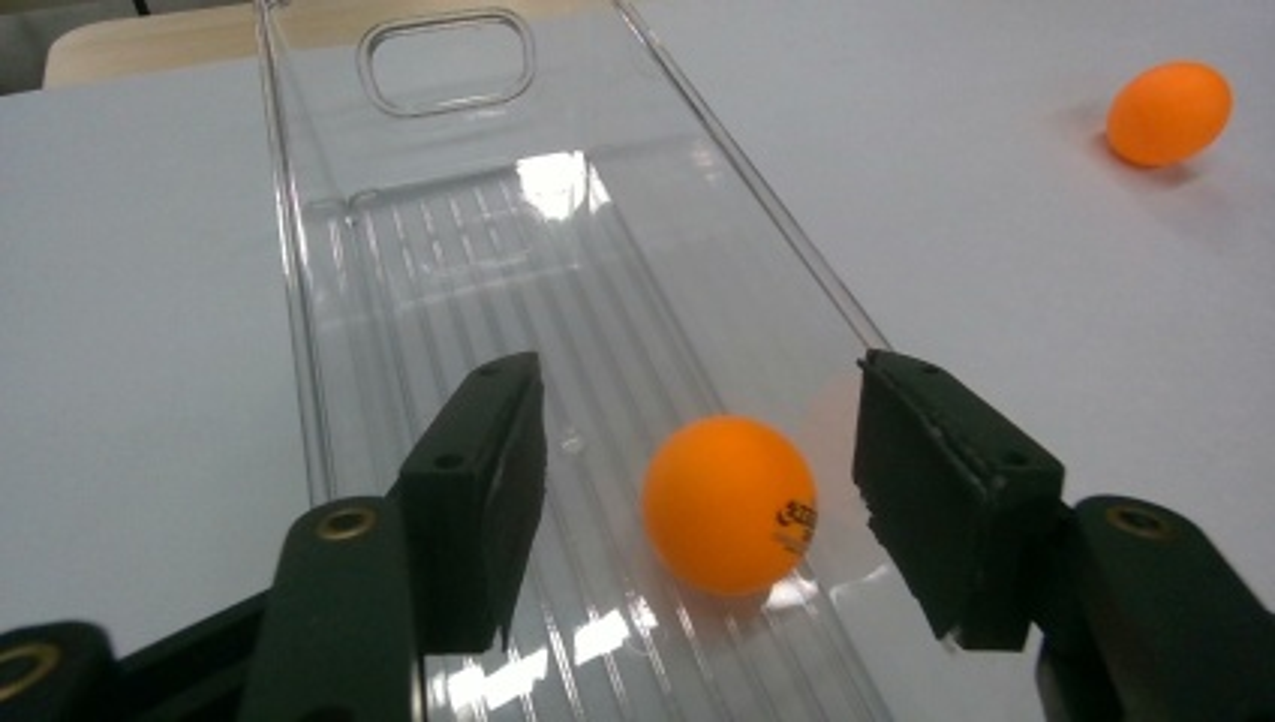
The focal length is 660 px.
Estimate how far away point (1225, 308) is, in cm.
23.4
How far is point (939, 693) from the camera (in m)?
0.155
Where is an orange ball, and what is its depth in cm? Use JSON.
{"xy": [1171, 109], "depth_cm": 25.7}
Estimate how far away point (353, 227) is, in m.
0.230
